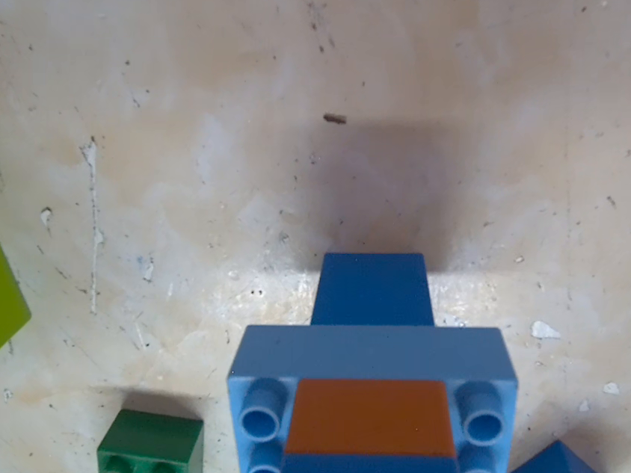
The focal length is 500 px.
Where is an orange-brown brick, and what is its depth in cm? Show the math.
Location: (348, 415)
Edge pixels: (292, 415), (449, 418)
Apparent size = √((449 − 292)² + (418 − 415)²) = 157 px
Physical size ≈ 3.1 cm
Depth = focal length × physical size / apparent size = 500 × 3.1 / 157 = 9.9 cm
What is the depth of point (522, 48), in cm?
13.5
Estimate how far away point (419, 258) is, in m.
0.157
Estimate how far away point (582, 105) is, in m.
0.140
